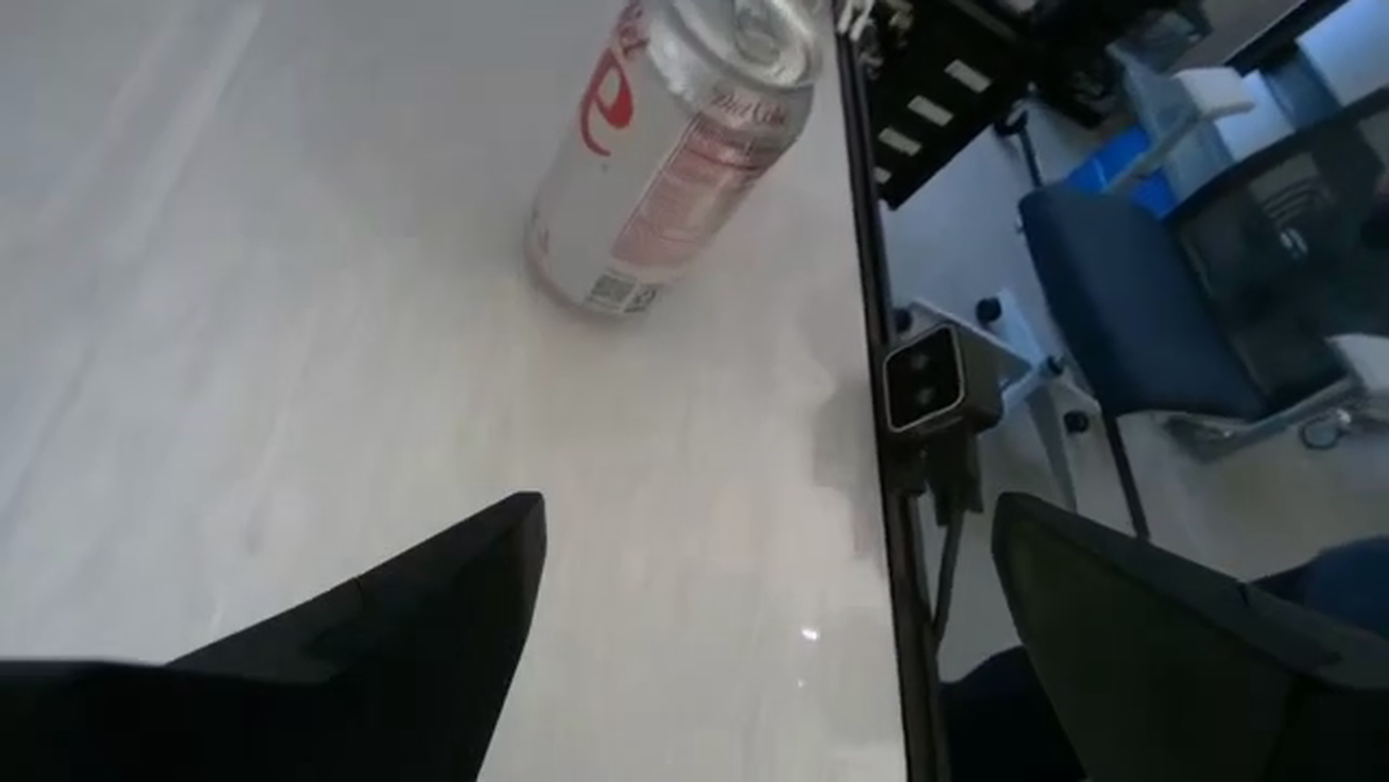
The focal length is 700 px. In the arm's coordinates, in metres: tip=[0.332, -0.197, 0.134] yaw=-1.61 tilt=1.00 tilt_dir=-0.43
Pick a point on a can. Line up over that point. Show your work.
Can: at (702, 83)
Going straight down, the gripper lands at: (501, 667)
Gap right in the picture ≈ 0.001 m
Gap up in the picture ≈ 0.136 m
Picture right, in the arm's axes = (cos(yaw), sin(yaw)) = (cos(-1.61), sin(-1.61)) = (-0.039, -0.999)
Picture up, in the arm's axes = (-sin(yaw), cos(yaw)) = (0.999, -0.039)
Move = gap right · picture right + gap up · picture up = 0.001 · (-0.039, -0.999) + 0.136 · (0.999, -0.039) = (0.136, -0.006) m
Target = tip + move = (0.332, -0.197) + (0.136, -0.006) = (0.468, -0.203) m
Distance to move = √(0.136² + (-0.006)²) = 0.136 m
Lined up before the move (within 0.02 m)? 0.136 ≥ 0.02, so no
